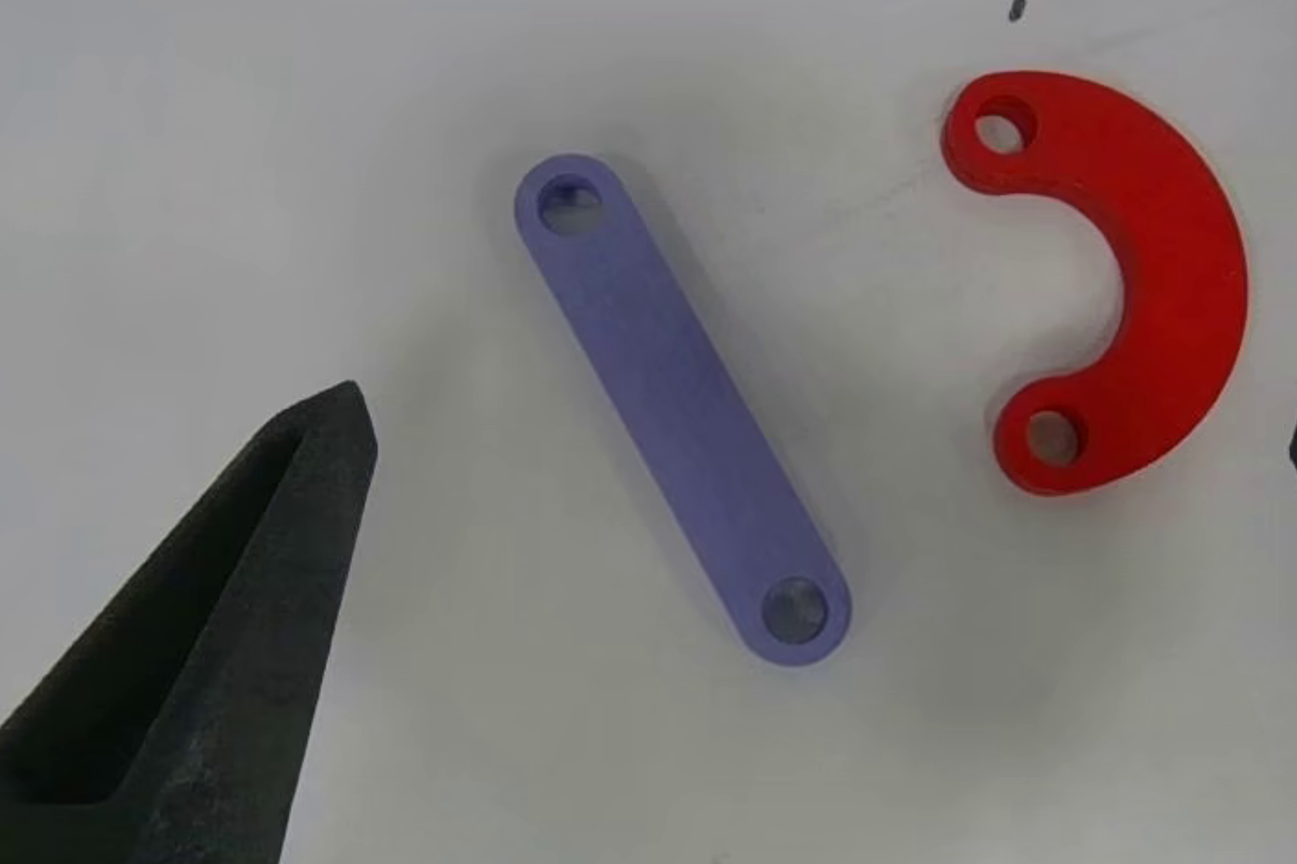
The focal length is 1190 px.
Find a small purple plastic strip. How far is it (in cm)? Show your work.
Location: (682, 408)
Opposite edges: (547, 158), (820, 658)
Size in pixels = sqrt((820 - 547)^2 + (658 - 158)^2) = 570 px
Physical size ≈ 8.8 cm
Distance from the camera = focal length * physical size / size in pixels = 1190 * 8.8 / 570 = 18.4 cm
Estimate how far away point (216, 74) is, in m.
0.194
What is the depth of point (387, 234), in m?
0.192
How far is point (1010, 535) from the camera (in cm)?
19.2
